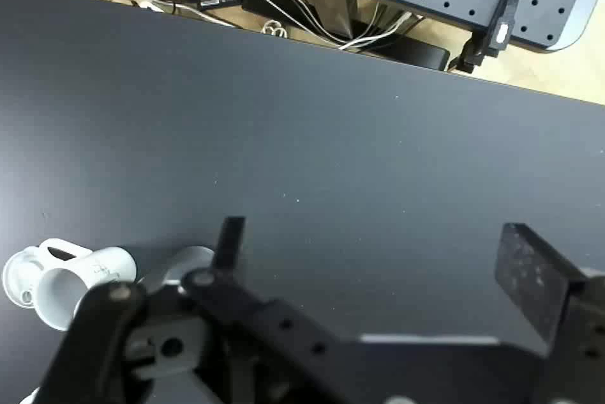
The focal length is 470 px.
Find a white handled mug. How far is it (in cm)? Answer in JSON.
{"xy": [106, 266], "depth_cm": 64.2}
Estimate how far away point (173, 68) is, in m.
0.665
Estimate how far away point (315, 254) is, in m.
0.662
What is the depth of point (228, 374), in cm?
10.2
